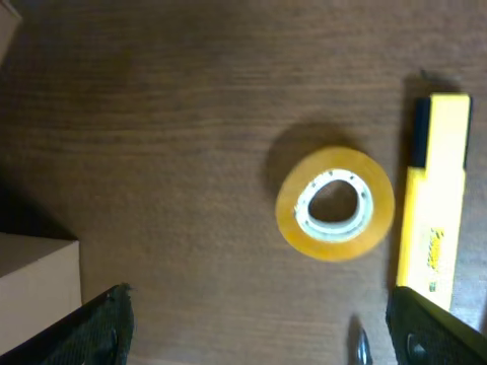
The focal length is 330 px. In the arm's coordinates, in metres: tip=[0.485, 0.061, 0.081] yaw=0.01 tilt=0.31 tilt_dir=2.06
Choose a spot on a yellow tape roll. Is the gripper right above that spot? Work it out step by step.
Yellow tape roll: pixel (334, 241)
Spot straight below the gripper: (284, 229)
Error right in the image ≈ 0.024 m
Error up in the image ≈ -0.004 m
Image right, in the arm's axes = (cos(yaw), sin(yaw)) = (cos(0.01), sin(0.01)) = (1.000, 0.010)
Image up, in the arm's axes = (-sin(yaw), cos(yaw)) = (-0.010, 1.000)
Move = error right × image right + error up × image up = 0.024 × (1.000, 0.010) + (-0.004) × (-0.010, 1.000) = (0.024, -0.004) m
Target = tip + move = (0.485, 0.061) + (0.024, -0.004) = (0.509, 0.057) m
Length of the move = √(0.024² + (-0.004)²) = 0.024 m
Lined up (within 0.02 m)? 0.024 ≥ 0.02, so no
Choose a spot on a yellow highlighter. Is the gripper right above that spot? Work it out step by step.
Yellow highlighter: pixel (435, 170)
Spot straight below the gripper: (284, 229)
Error right in the image ≈ 0.069 m
Error up in the image ≈ 0.031 m
Image right, in the arm's axes = (cos(yaw), sin(yaw)) = (cos(0.01), sin(0.01)) = (1.000, 0.010)
Image up, in the arm's axes = (-sin(yaw), cos(yaw)) = (-0.010, 1.000)
Move = error right × image right + error up × image up = 0.069 × (1.000, 0.010) + 0.031 × (-0.010, 1.000) = (0.069, 0.032) m
Target = tip + move = (0.485, 0.061) + (0.069, 0.032) = (0.554, 0.093) m
Length of the move = √(0.069² + 0.032²) = 0.076 m
Lined up (within 0.02 m)? 0.076 ≥ 0.02, so no
